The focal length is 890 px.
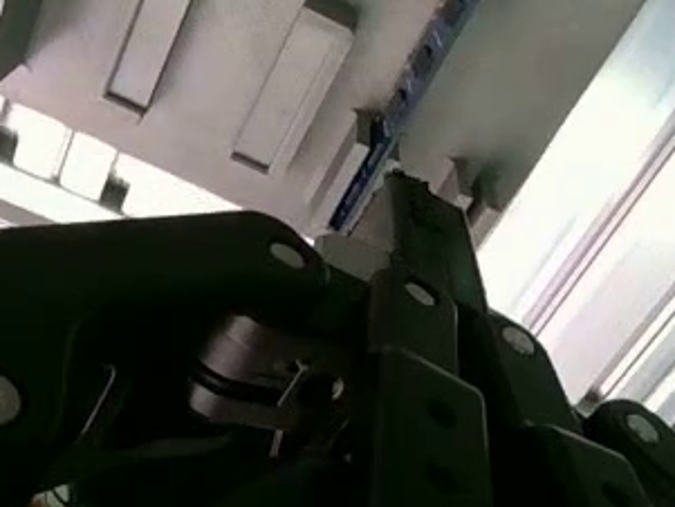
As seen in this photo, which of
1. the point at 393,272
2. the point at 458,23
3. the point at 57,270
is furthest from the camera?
the point at 458,23

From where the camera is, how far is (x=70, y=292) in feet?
0.304

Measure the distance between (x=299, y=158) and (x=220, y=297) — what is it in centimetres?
19.2

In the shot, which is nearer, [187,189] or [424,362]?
[424,362]

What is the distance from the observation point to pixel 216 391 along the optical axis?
0.111 m

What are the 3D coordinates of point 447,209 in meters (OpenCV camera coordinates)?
(0.021, -0.008, 0.167)

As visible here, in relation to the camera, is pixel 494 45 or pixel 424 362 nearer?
pixel 424 362

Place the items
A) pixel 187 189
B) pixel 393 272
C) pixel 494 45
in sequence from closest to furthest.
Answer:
pixel 393 272
pixel 494 45
pixel 187 189

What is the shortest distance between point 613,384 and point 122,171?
0.202 meters

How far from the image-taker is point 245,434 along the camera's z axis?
0.113 m

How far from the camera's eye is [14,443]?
0.240ft

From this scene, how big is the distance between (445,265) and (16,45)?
0.179m

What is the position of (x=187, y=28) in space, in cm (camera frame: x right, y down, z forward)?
(-4.6, -6.9, 27.6)

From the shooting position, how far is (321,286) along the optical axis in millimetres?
119

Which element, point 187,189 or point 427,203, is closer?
point 427,203

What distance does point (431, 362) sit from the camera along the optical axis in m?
0.110

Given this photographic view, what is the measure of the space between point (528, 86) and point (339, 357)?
0.187 meters

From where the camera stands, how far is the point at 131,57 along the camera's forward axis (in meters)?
0.272

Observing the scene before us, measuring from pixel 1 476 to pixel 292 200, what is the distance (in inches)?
9.25

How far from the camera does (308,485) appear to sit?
3.44 inches

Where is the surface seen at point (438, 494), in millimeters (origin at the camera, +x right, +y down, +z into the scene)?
(10, 23, 84)

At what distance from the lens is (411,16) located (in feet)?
0.891

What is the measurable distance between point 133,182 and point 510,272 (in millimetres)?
137
